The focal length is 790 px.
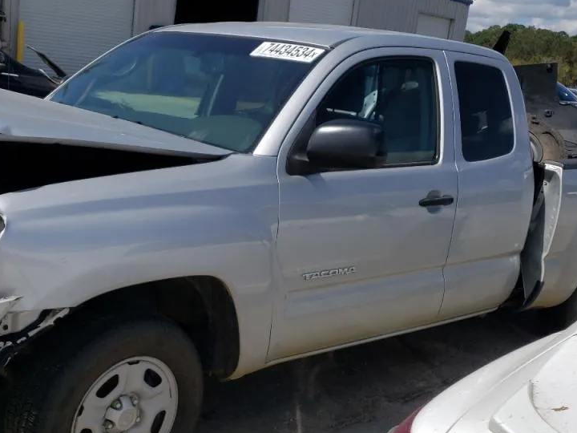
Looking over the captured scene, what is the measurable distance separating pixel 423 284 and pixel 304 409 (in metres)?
0.87

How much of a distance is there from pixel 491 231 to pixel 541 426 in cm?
279

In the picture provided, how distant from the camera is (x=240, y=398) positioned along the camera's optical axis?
4.02m

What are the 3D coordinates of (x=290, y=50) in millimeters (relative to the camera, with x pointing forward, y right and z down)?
(3695, 6, -758)

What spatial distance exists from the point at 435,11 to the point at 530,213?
65.1 ft

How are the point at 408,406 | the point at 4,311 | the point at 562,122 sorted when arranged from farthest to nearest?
the point at 562,122, the point at 408,406, the point at 4,311

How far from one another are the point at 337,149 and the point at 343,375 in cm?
177

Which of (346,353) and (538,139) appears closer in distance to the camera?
(346,353)

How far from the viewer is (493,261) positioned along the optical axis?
14.3ft

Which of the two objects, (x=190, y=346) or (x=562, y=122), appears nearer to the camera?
(x=190, y=346)

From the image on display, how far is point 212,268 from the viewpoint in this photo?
2.94 m

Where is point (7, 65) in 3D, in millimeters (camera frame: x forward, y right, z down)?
(6695, -2404, -1294)

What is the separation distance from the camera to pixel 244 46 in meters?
3.84

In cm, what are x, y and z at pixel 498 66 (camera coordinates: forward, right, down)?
(454, 115, -82)

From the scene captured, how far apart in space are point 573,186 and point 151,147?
2.83 metres

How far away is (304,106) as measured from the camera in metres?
3.38

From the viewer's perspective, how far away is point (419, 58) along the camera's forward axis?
4.02 metres

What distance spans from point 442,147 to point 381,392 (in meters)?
1.37

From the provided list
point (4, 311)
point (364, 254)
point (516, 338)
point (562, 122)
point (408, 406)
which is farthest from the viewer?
point (562, 122)

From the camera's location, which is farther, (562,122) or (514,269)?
(562,122)

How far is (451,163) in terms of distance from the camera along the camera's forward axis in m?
3.99

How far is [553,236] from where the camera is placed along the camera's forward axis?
15.2ft

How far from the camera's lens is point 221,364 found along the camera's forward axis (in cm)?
321
